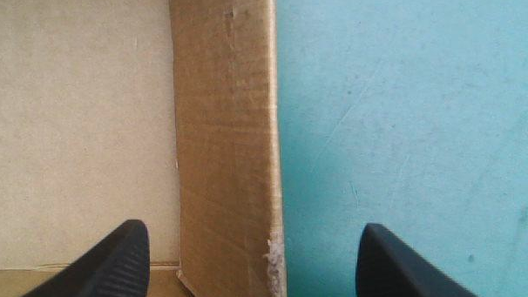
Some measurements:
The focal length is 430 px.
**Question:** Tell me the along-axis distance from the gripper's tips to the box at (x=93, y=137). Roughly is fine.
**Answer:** 14 cm

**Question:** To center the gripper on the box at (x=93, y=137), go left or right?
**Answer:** left

